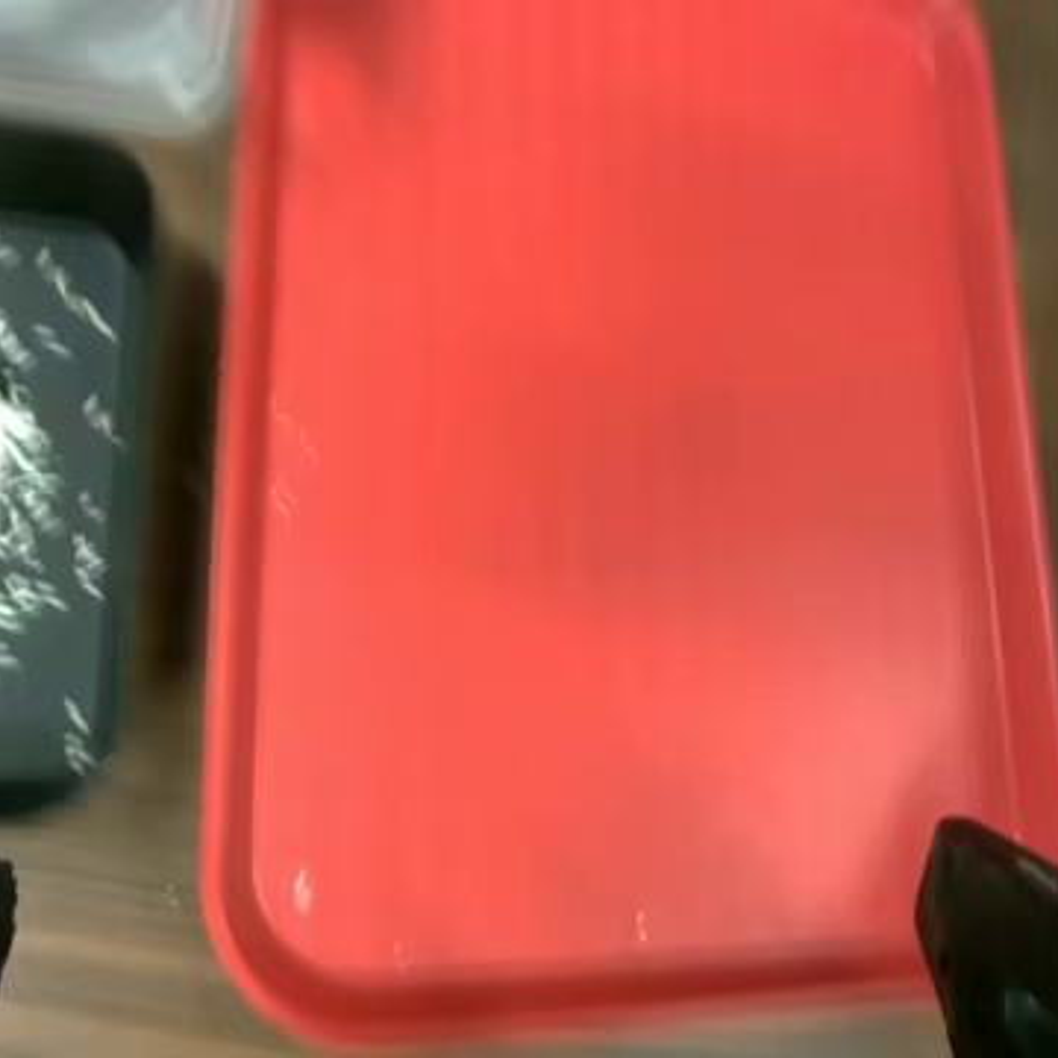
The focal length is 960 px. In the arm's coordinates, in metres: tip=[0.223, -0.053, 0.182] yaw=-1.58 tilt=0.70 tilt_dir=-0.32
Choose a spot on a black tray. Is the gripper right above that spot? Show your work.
Black tray: at (48, 186)
Spot straight below the gripper: (295, 776)
Offset right in the picture ≈ -0.081 m
Offset up in the picture ≈ 0.168 m
Picture right, in the arm's axes = (cos(yaw), sin(yaw)) = (cos(-1.58), sin(-1.58)) = (-0.009, -1.000)
Picture up, in the arm's axes = (-sin(yaw), cos(yaw)) = (1.000, -0.009)
Move = offset right * picture right + offset up * picture up = -0.081 * (-0.009, -1.000) + 0.168 * (1.000, -0.009) = (0.169, 0.079) m
Goal = tip + move = (0.223, -0.053) + (0.169, 0.079) = (0.392, 0.026) m
Distance to move = sqrt(0.169^2 + 0.079^2) = 0.187 m
Lined up (within 0.02 m)? 0.187 >= 0.02, so no
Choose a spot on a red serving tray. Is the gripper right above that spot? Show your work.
Red serving tray: at (636, 648)
Spot straight below the gripper: (295, 776)
Offset right in the picture ≈ 0.111 m
Offset up in the picture ≈ 0.041 m
Picture right, in the arm's axes = (cos(yaw), sin(yaw)) = (cos(-1.58), sin(-1.58)) = (-0.009, -1.000)
Picture up, in the arm's axes = (-sin(yaw), cos(yaw)) = (1.000, -0.009)
Move = offset right * picture right + offset up * picture up = 0.111 * (-0.009, -1.000) + 0.041 * (1.000, -0.009) = (0.040, -0.111) m
Goal = tip + move = (0.223, -0.053) + (0.040, -0.111) = (0.263, -0.164) m
Distance to move = sqrt(0.040^2 + (-0.111)^2) = 0.118 m
Lined up (within 0.02 m)? 0.118 >= 0.02, so no
